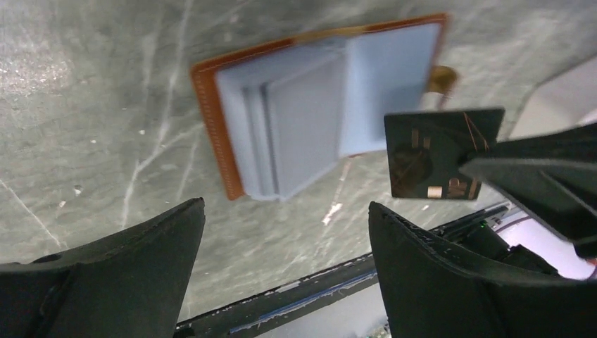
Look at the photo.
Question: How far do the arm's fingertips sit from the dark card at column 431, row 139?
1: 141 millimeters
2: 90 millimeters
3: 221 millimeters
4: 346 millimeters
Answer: 2

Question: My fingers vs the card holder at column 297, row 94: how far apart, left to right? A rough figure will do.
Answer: right: 5 millimeters

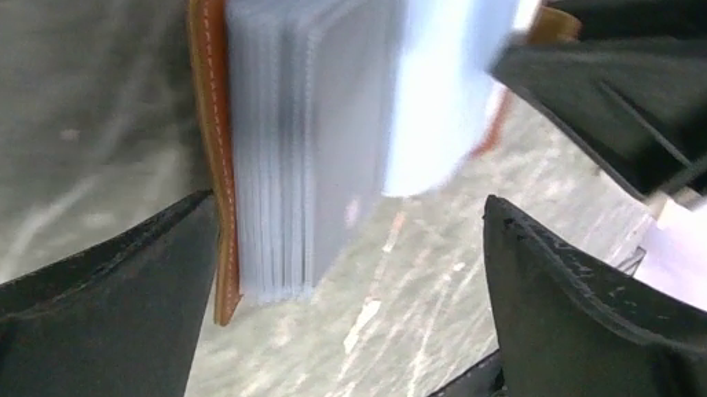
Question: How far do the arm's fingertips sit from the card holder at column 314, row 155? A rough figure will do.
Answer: 19 millimeters

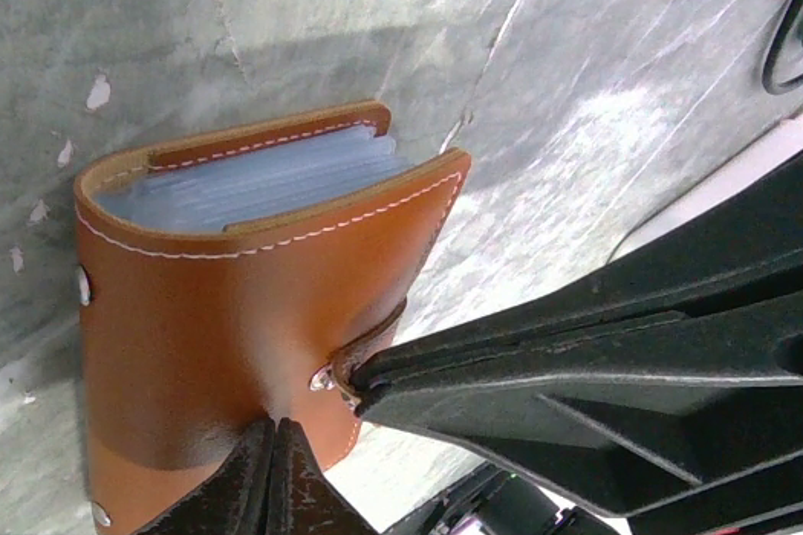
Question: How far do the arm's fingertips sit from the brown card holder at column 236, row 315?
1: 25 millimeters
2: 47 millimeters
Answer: 2

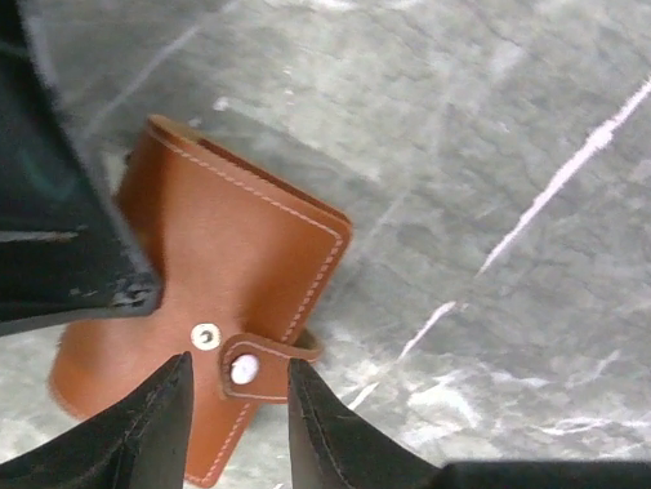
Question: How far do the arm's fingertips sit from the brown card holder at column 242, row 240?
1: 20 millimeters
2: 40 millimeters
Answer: 2

